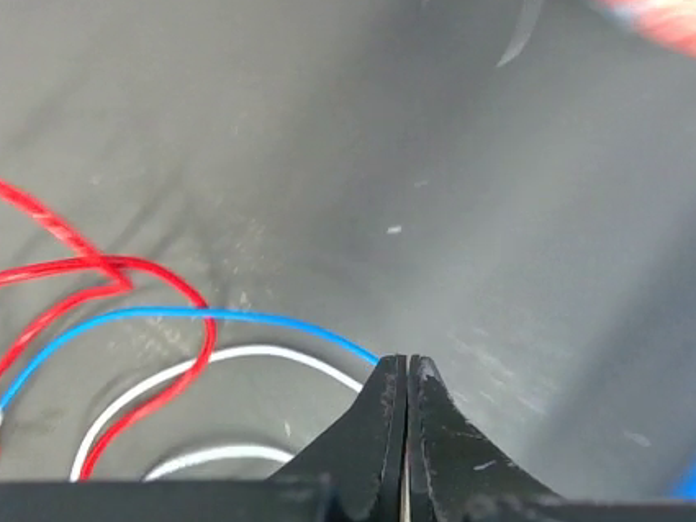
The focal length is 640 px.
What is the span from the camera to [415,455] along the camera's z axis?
0.284 feet

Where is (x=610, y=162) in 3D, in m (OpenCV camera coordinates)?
(0.077, -0.029, 0.182)

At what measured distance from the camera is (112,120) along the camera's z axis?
178mm

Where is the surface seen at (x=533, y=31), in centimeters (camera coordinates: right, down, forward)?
(5.1, -6.3, 17.6)

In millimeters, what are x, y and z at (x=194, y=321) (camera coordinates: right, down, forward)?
(-44, 18, 188)

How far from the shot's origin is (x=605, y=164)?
183 mm

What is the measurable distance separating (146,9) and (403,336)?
0.370 feet

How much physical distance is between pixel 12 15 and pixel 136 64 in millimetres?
32

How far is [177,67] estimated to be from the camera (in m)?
0.176

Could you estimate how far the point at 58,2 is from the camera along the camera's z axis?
0.172 m

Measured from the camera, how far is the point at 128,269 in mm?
184

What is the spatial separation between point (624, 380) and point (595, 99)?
8.7 centimetres

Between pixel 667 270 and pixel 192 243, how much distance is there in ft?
0.465

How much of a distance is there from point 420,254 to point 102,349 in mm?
95

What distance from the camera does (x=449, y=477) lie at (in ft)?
0.254

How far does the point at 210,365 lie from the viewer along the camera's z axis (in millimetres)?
190

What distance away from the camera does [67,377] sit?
0.623 feet
